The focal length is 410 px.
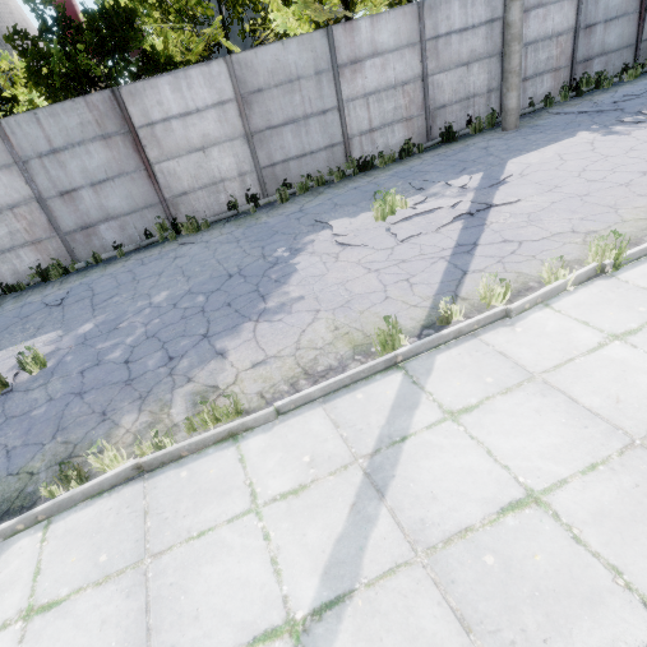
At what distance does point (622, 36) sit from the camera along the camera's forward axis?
50.4 feet

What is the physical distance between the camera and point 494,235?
23.3ft

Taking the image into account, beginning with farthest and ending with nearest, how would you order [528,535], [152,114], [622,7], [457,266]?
[622,7] > [152,114] > [457,266] > [528,535]

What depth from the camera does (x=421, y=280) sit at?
6350 mm

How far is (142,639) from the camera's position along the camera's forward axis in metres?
2.74

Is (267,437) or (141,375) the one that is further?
(141,375)

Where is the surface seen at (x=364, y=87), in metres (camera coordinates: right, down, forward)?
(1.17, -6.93, 12.55)

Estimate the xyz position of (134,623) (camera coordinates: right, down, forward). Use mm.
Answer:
(-1408, 2235, 2847)

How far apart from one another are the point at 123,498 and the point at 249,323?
10.3 ft

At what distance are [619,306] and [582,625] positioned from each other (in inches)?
142

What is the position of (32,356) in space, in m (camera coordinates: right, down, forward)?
(-4.81, 0.56, 6.47)

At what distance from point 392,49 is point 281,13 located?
4.41 metres

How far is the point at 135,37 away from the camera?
14156 mm

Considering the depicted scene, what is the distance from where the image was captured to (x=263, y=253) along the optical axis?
8885 millimetres

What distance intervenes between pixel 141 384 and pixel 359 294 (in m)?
3.47

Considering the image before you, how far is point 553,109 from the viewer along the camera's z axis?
1417 centimetres

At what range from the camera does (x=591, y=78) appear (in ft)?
49.1

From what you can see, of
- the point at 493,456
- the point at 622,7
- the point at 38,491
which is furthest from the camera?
the point at 622,7

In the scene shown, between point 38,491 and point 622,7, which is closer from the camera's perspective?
point 38,491

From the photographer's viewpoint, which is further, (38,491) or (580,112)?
(580,112)

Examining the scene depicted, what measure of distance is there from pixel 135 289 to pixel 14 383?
3.12 metres

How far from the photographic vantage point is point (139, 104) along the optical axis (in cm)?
1038

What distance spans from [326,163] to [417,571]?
40.0ft
